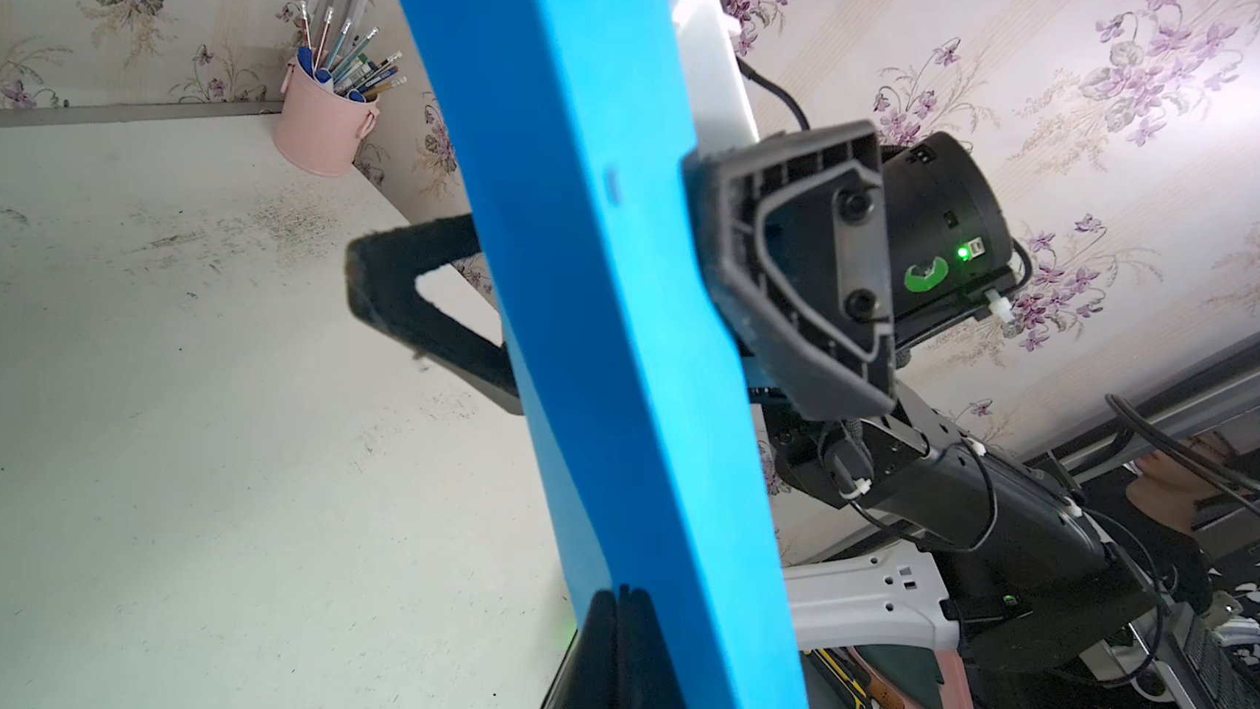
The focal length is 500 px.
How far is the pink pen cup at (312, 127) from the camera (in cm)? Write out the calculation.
Actual size ≈ 10.9 cm
Edge pixels: (293, 164), (332, 92)
Size in the image = √((332 − 293)² + (164 − 92)²) = 82 px
Depth = focal length × actual size / size in the image = 500 × 10.9 / 82 = 66.5 cm
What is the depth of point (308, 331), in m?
0.526
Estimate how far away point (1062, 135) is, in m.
0.488
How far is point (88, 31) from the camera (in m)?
0.501
